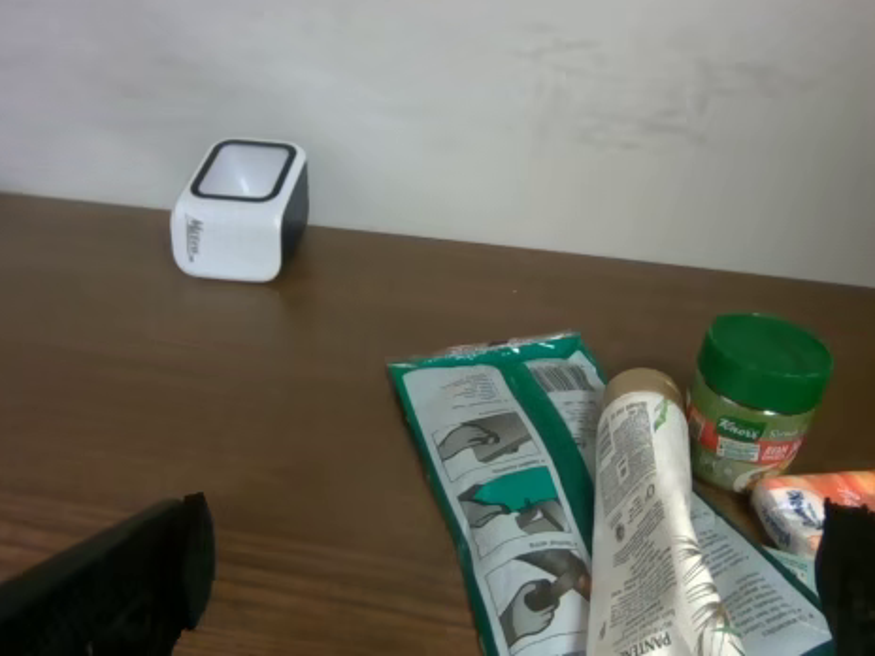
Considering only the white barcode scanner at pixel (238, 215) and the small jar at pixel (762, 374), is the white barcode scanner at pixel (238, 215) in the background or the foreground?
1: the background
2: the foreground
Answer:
1
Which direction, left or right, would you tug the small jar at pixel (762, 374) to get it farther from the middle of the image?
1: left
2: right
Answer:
2
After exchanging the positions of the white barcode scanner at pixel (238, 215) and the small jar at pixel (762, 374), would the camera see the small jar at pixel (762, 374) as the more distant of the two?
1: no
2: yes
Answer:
2
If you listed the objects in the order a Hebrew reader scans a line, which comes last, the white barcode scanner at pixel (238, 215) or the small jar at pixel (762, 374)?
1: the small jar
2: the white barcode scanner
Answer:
2
